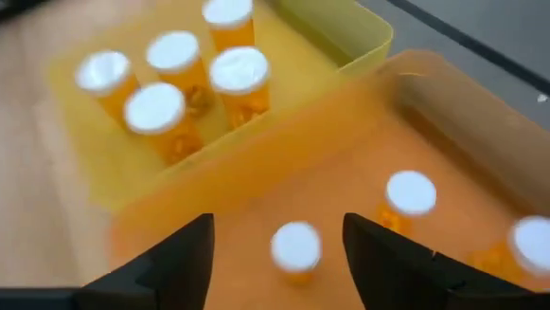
Lateral shift needed to align the end effector with the white cap at <155, 104>?
left 7.9 centimeters
What's the horizontal offset of the orange tray at <412, 118> from the tool tip in this view?
right 12.8 centimeters
Up or down, and how much, to bring the fingers in line with the orange tray at <412, 118> in the wrist camera picture?
up 0.8 centimeters
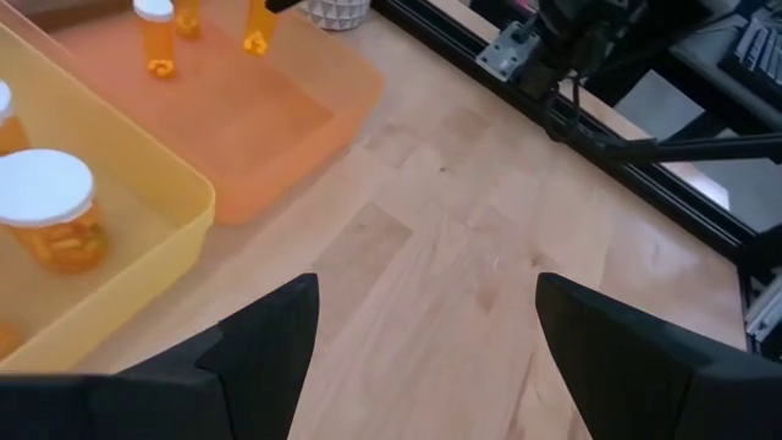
Lateral shift needed to align the end effector with the bottle at <50, 209>?
left 17.9 centimeters
What's the horizontal offset of the round white cap at <47, 182> from the tool tip in this view?
left 18.6 centimeters
Up or down, and how much, to bring the fingers in line with the round white cap at <47, 182> in the wrist camera picture?
up 0.7 centimeters
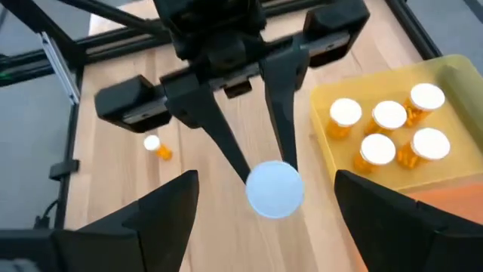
Lateral shift needed to align the end effector with the cap at <274, 190>?
right 0.4 centimeters
Up or down, and how much, to bring the fingers in line with the cap at <274, 190> in the wrist camera picture?
down 0.5 centimeters
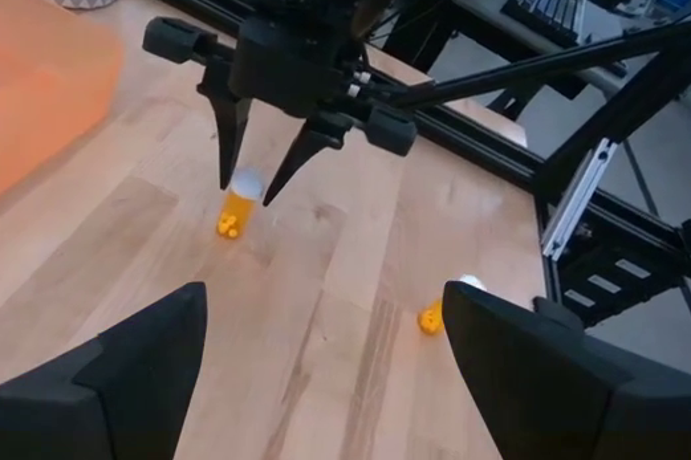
Lateral shift needed to align the end effector with the bottle at <246, 190>?
left 4.2 centimeters
